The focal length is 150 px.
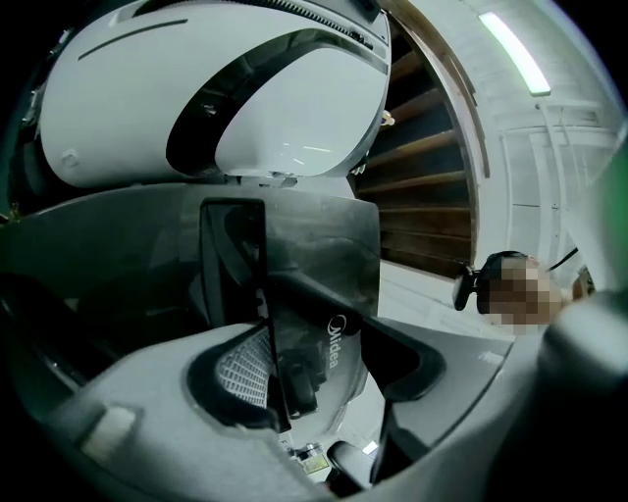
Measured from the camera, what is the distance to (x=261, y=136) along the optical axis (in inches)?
9.36

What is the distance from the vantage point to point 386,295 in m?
2.190

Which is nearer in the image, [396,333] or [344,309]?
[396,333]

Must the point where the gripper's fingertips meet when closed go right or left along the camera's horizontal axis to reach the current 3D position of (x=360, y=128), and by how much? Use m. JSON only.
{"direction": "right", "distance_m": 0.094}

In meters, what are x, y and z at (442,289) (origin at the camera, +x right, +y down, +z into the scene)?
(1.279, 0.432, 1.208)

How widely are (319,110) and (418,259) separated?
193.1 centimetres

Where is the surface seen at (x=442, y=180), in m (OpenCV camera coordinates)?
(0.988, -0.522, 0.897)

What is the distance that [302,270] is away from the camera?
8.1 centimetres

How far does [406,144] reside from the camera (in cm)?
89.5

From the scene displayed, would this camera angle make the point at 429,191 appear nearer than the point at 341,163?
No

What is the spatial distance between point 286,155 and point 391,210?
146.7cm

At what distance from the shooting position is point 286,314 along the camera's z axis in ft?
0.255

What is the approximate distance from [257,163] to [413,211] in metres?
1.565

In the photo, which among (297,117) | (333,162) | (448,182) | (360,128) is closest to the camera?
(297,117)

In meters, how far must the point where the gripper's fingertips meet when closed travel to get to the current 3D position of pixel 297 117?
0.327

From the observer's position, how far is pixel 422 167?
3.106 feet

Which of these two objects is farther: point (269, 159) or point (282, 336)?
point (269, 159)

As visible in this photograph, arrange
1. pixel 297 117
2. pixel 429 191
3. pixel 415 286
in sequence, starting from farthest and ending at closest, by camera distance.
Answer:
pixel 415 286
pixel 429 191
pixel 297 117

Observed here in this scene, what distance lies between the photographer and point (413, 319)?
67.89 inches

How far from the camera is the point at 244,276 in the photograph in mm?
78

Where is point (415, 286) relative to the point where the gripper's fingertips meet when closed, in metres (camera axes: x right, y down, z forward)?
(1.144, 0.405, 1.390)

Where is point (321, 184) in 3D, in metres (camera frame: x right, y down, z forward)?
(0.062, -0.708, 1.600)

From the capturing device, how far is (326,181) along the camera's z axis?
63.45 inches

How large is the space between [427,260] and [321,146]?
5.973ft

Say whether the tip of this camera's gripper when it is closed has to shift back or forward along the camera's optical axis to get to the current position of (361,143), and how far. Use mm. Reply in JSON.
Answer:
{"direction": "forward", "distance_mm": 197}

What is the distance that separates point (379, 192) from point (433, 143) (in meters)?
0.840

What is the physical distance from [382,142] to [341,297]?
1519 mm
